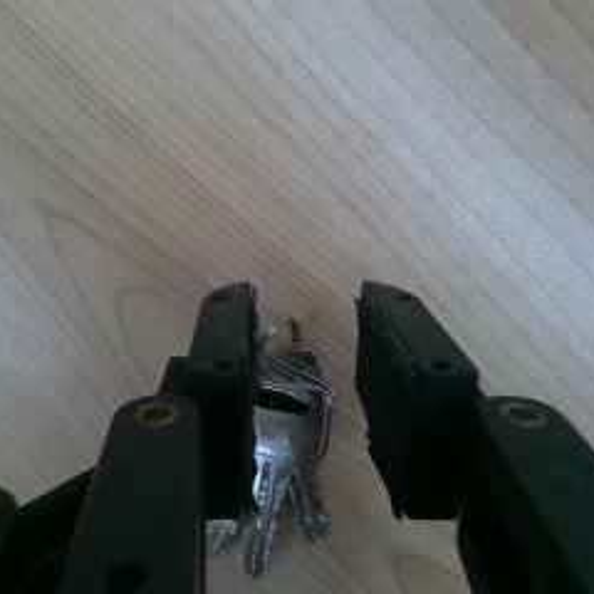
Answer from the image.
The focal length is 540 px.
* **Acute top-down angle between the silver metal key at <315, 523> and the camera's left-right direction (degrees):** 75
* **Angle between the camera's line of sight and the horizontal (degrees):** 84
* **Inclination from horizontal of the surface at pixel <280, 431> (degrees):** 7
